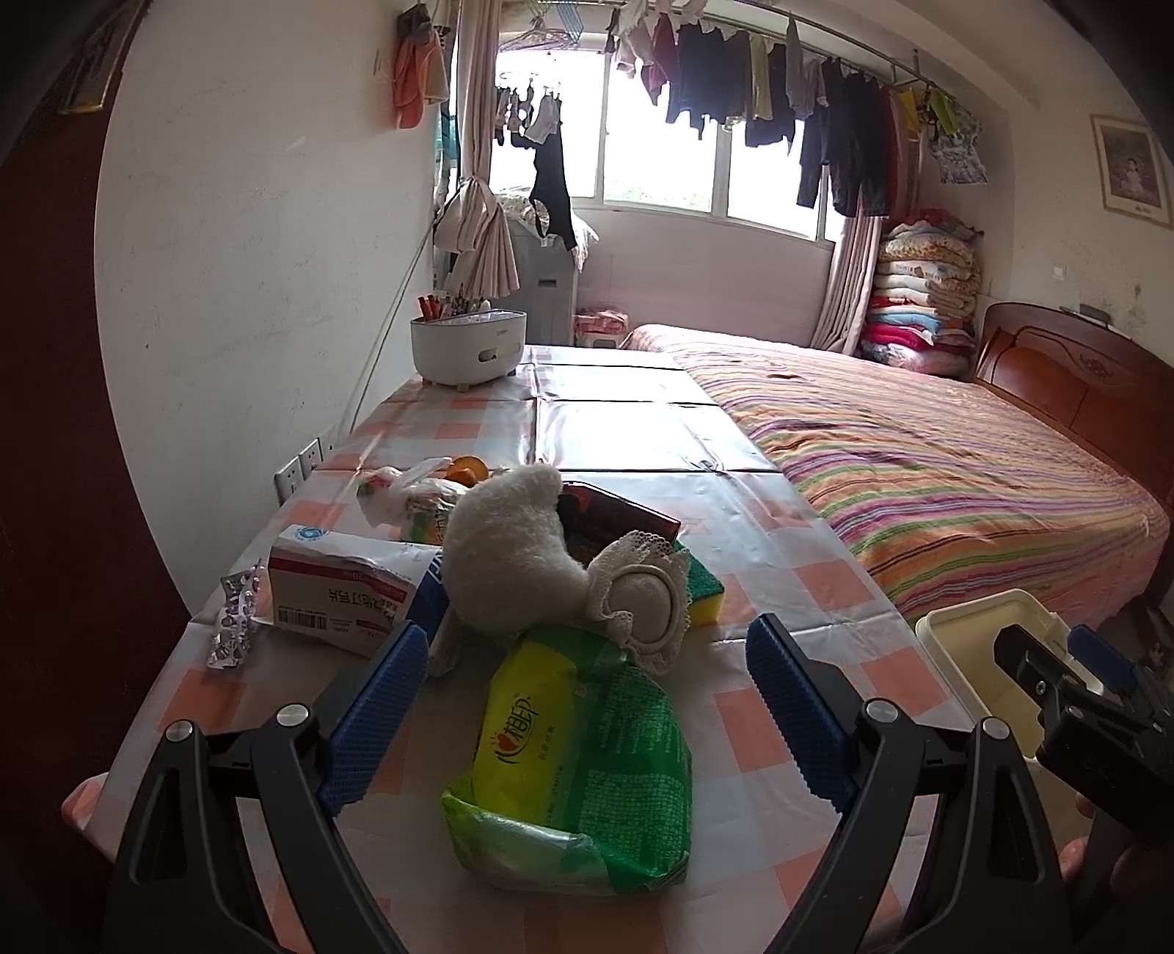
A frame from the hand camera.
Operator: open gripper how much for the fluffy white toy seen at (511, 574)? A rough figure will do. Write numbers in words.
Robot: sixty-seven millimetres
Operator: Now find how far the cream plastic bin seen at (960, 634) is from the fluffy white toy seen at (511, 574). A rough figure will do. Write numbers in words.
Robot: three hundred eighty-seven millimetres
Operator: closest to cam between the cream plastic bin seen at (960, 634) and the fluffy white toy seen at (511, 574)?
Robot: the fluffy white toy
